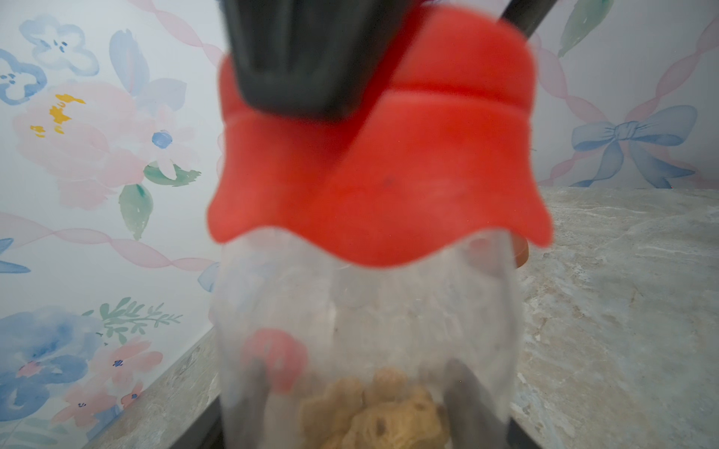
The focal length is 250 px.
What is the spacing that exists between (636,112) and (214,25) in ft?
2.51

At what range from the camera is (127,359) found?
45.1 cm

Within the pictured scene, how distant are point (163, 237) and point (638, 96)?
0.85 meters

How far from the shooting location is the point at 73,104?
373 mm

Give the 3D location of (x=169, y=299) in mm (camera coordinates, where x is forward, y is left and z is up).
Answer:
(488, 358, -129)

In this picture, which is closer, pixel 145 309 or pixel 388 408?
pixel 388 408

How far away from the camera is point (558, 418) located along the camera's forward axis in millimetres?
238

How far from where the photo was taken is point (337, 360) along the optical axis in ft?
0.23

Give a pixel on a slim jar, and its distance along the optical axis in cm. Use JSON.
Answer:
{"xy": [370, 311], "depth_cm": 8.9}

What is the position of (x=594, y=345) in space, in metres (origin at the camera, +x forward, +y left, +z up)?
(0.273, -0.260, -0.118)

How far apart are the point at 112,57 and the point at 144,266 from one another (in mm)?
322

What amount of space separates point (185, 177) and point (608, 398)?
0.66 metres

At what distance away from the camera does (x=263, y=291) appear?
101 millimetres

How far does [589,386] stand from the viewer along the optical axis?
0.25 metres

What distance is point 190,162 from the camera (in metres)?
0.49

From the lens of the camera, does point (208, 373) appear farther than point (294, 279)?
Yes

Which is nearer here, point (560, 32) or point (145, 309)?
point (560, 32)

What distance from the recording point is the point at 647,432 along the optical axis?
0.21m
